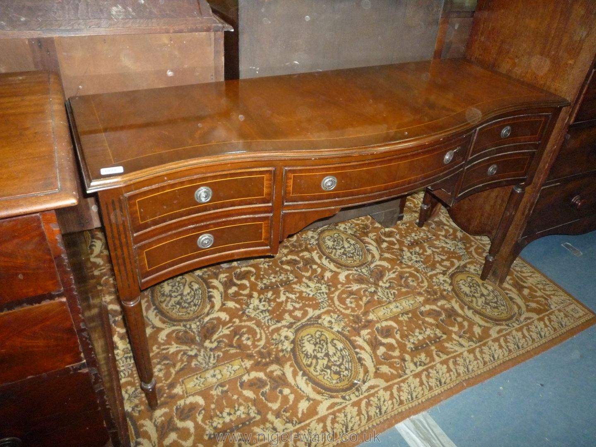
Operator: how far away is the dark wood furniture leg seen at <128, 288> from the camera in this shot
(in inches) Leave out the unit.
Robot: 63.7
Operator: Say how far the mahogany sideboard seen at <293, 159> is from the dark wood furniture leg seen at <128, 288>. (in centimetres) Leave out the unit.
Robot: 57.7
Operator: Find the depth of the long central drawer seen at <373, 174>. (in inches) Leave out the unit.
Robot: 68.9
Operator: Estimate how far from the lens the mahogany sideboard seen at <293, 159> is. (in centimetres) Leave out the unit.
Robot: 160.6
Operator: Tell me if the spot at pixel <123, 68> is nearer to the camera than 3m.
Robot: Yes
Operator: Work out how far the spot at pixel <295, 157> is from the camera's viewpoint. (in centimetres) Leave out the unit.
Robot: 159.9
